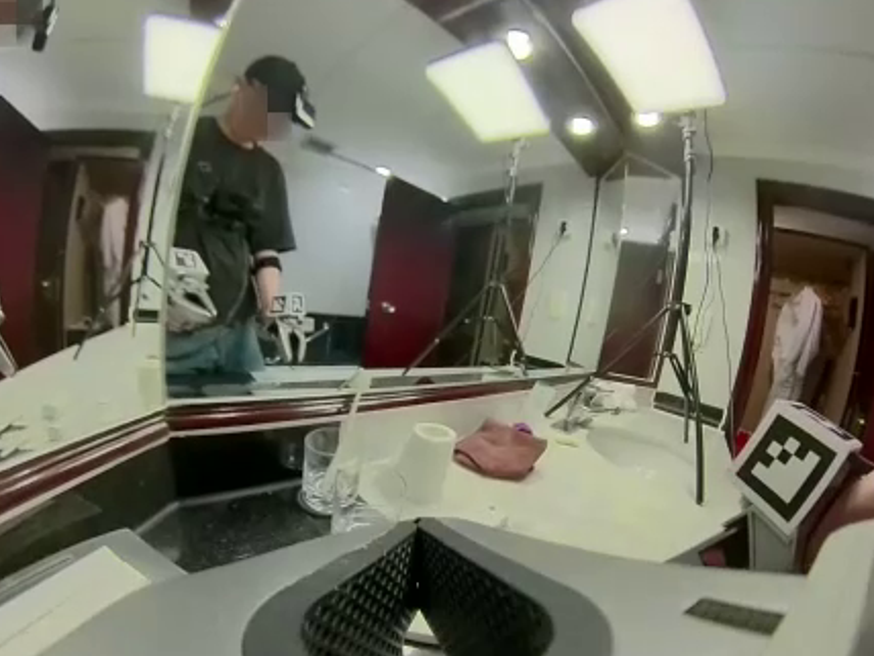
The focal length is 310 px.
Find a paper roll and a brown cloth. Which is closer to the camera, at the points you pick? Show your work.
Paper roll: at (429, 448), depth: about 42.2 cm
Brown cloth: at (497, 452), depth: about 57.4 cm
Comparison: 42.2 < 57.4
Answer: paper roll
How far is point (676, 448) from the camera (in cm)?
78.8
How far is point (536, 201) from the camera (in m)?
1.73
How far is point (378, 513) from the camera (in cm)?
29.3
